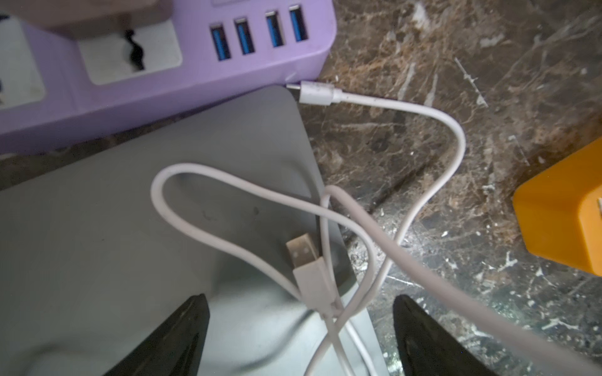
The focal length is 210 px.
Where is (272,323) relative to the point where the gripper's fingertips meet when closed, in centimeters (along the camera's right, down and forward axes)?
(-1.4, 1.8, 1.8)

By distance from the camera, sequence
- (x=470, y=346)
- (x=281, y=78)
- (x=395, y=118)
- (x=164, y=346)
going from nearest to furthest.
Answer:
(x=164, y=346)
(x=281, y=78)
(x=395, y=118)
(x=470, y=346)

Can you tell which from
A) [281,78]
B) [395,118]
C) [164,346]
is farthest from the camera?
[395,118]

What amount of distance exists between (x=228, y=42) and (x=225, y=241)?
0.257 ft

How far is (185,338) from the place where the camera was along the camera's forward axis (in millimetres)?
78

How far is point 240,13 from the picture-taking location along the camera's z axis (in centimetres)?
8.0

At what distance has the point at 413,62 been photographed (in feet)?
0.394

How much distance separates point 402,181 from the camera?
0.127 metres

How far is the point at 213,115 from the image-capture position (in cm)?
9.9

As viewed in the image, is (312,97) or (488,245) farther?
(488,245)

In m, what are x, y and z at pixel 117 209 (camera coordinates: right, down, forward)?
(-0.084, 0.009, 0.098)

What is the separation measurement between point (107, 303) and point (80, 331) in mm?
19

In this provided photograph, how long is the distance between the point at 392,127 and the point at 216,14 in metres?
0.100

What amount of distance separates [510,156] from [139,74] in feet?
0.667

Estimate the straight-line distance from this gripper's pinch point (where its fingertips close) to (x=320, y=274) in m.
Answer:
0.017

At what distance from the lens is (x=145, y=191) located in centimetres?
9.9

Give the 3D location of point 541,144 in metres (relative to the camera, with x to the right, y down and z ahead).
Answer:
(0.157, -0.026, 0.135)

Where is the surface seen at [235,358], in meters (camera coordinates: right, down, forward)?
(-0.033, 0.086, 0.113)

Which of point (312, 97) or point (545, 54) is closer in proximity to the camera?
point (312, 97)

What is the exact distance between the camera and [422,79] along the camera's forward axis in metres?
0.122

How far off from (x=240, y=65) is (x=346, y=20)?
0.071 m

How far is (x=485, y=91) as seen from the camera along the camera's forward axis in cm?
12.7

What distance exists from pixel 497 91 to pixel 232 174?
163mm

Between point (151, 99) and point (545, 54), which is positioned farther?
point (545, 54)

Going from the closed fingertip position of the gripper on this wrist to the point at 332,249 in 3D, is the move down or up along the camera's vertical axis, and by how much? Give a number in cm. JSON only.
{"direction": "up", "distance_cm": 1.9}

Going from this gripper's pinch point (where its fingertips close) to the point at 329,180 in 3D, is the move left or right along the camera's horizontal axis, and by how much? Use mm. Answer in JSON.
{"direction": "right", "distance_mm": 18}

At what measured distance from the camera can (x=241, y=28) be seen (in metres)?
0.083
